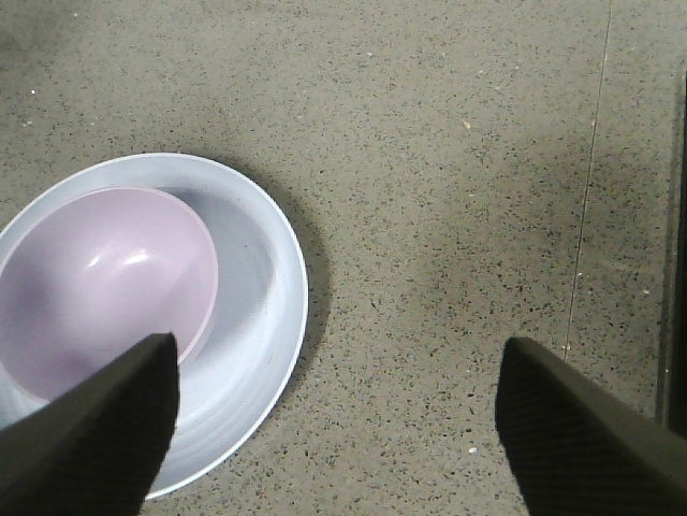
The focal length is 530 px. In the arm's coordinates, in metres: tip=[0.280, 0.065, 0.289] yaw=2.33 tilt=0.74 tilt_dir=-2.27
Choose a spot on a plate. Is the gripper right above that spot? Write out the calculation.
Plate: at (232, 384)
Where the gripper would land: (372, 416)
Gap right in the picture ≈ -0.085 m
Gap up in the picture ≈ 0.018 m
Picture right, in the arm's axes = (cos(yaw), sin(yaw)) = (cos(2.33), sin(2.33)) = (-0.688, 0.725)
Picture up, in the arm's axes = (-sin(yaw), cos(yaw)) = (-0.725, -0.688)
Move = gap right × picture right + gap up × picture up = -0.085 × (-0.688, 0.725) + 0.018 × (-0.725, -0.688) = (0.045, -0.074) m
Target = tip + move = (0.280, 0.065) + (0.045, -0.074) = (0.325, -0.009) m
Distance to move = √(0.045² + (-0.074)²) = 0.087 m
Lined up (within 0.02 m)? 0.087 ≥ 0.02, so no
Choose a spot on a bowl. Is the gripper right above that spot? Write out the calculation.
Bowl: at (115, 268)
Where the gripper would land: (372, 416)
Gap right in the picture ≈ -0.172 m
Gap up in the picture ≈ 0.095 m
Picture right, in the arm's axes = (cos(yaw), sin(yaw)) = (cos(2.33), sin(2.33)) = (-0.688, 0.725)
Picture up, in the arm's axes = (-sin(yaw), cos(yaw)) = (-0.725, -0.688)
Move = gap right × picture right + gap up × picture up = -0.172 × (-0.688, 0.725) + 0.095 × (-0.725, -0.688) = (0.049, -0.190) m
Target = tip + move = (0.280, 0.065) + (0.049, -0.190) = (0.329, -0.125) m
Distance to move = √(0.049² + (-0.190)²) = 0.196 m
Lined up (within 0.02 m)? 0.196 ≥ 0.02, so no
